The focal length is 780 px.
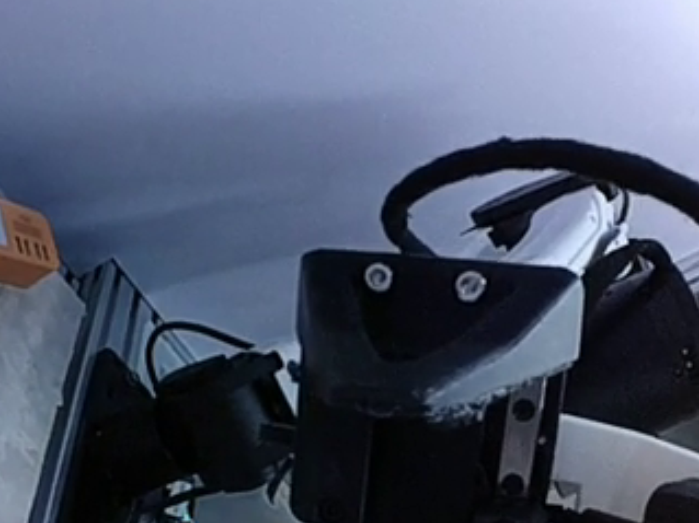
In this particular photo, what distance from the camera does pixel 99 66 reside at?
58.5cm

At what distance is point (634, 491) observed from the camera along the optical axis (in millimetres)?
187

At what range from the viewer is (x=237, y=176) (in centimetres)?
65.9

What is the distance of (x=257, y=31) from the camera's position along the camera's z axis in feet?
1.934

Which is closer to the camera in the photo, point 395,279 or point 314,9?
point 395,279

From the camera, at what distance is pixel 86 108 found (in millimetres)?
603

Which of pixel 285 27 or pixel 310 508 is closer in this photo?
pixel 310 508

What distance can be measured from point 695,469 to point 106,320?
0.539 metres

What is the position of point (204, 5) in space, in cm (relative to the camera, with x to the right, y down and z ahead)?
(-10.7, -20.0, 57.2)

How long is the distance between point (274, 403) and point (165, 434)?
7.8cm

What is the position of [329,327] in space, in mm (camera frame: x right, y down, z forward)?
(-4, 13, 150)

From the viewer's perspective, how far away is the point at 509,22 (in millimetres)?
610

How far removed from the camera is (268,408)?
0.499 metres

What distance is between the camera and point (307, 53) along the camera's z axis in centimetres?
60.5

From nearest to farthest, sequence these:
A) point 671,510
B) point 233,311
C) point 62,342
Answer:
point 671,510, point 62,342, point 233,311

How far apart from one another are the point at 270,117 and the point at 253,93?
26 mm

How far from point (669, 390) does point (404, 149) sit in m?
0.445

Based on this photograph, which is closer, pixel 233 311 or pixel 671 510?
pixel 671 510

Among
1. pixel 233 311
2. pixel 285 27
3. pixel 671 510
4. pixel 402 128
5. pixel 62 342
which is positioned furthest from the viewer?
pixel 233 311

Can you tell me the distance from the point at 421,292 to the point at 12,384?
397 millimetres

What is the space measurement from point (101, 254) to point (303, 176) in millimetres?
200

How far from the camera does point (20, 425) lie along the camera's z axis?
1.522ft

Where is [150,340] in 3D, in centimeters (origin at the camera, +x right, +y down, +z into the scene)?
(-18.1, 7.2, 68.6)
